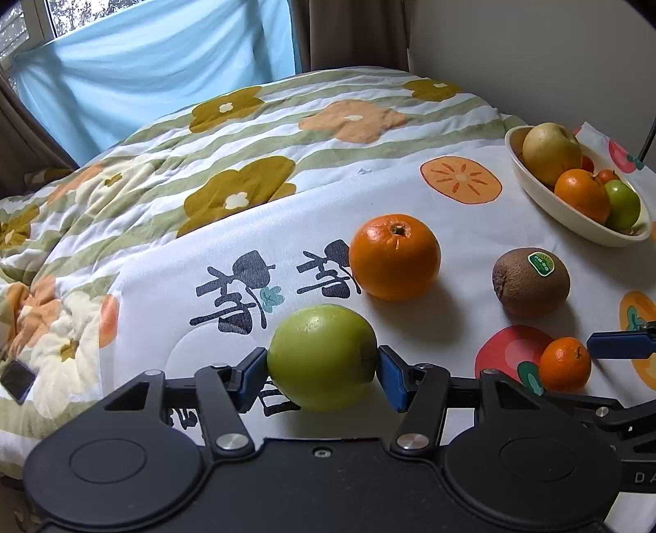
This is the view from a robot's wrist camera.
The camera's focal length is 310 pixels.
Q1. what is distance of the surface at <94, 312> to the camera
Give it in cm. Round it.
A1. 46 centimeters.

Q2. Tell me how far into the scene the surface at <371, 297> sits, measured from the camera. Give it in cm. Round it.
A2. 20 centimeters.

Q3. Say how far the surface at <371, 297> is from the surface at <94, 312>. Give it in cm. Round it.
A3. 53 centimeters.

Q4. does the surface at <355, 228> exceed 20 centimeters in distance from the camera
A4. Yes.

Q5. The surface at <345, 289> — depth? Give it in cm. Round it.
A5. 20 centimeters.

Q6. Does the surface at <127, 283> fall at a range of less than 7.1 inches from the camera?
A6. No.

